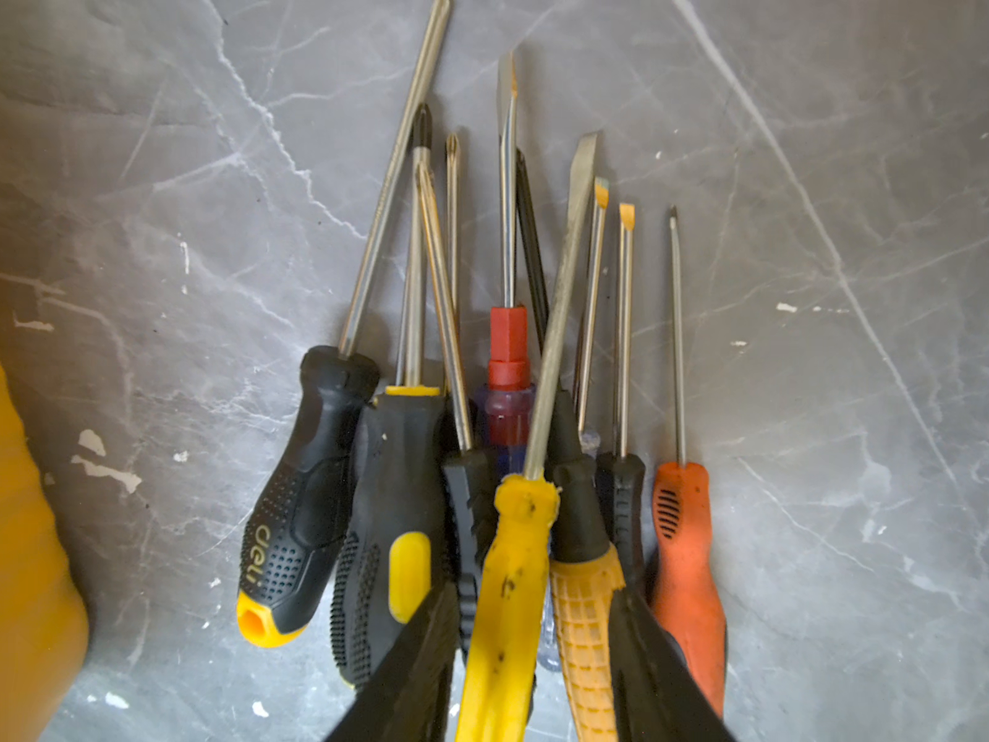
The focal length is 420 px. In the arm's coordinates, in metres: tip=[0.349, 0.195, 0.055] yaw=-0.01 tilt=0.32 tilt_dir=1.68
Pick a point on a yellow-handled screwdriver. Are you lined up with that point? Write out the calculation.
Yellow-handled screwdriver: pixel (513, 564)
Spot straight below the gripper: (521, 610)
Error right in the image ~ -0.002 m
Error up in the image ~ 0.010 m
Image right, in the arm's axes = (cos(yaw), sin(yaw)) = (cos(-0.01), sin(-0.01)) = (1.000, -0.010)
Image up, in the arm's axes = (-sin(yaw), cos(yaw)) = (0.010, 1.000)
Move = error right * image right + error up * image up = -0.002 * (1.000, -0.010) + 0.010 * (0.010, 1.000) = (-0.002, 0.010) m
Target = tip + move = (0.349, 0.195) + (-0.002, 0.010) = (0.347, 0.205) m
Length of the move = sqrt((-0.002)**2 + 0.010**2) = 0.010 m
Lined up (within 0.02 m)? 0.010 < 0.02, so yes
